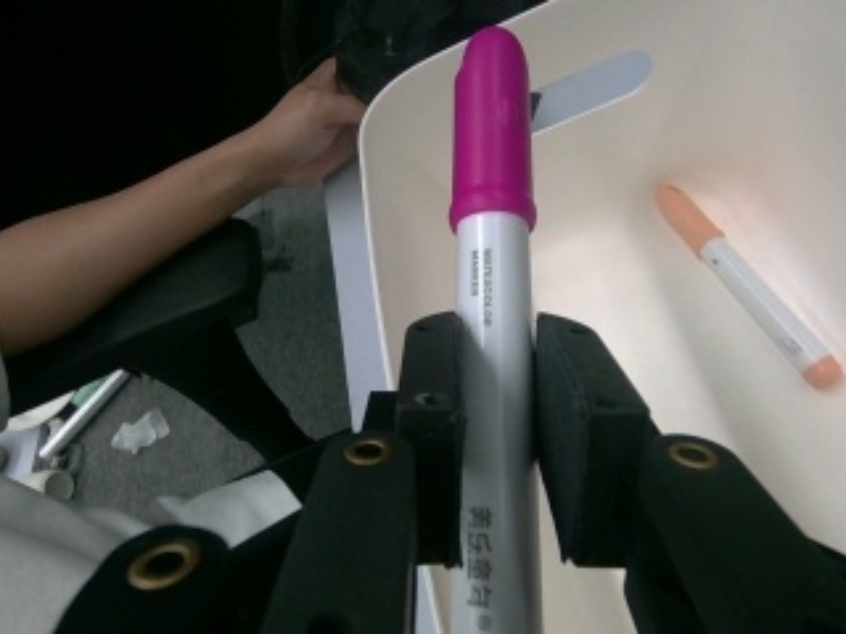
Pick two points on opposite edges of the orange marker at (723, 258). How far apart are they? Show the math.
Physical span ≈ 13.4 cm
Edges: (661, 187), (831, 381)
Span in pixels = √((831 - 661)² + (381 - 187)²) = 258 px
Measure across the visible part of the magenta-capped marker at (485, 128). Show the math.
Physical span ≈ 1.7 cm
Edges: (456, 128), (530, 128)
Span in pixels = 530 - 456 = 74 px
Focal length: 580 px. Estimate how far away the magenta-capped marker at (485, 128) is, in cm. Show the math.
Depth = focal length × physical span / span in pixels = 580 × 1.7 / 74 = 13.3 cm
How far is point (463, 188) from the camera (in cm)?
12.3
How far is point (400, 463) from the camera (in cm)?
6.8
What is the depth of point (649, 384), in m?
0.293
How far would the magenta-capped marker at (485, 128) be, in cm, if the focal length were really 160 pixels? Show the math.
Depth = focal length × physical span / span in pixels = 160 × 1.7 / 74 = 3.7 cm
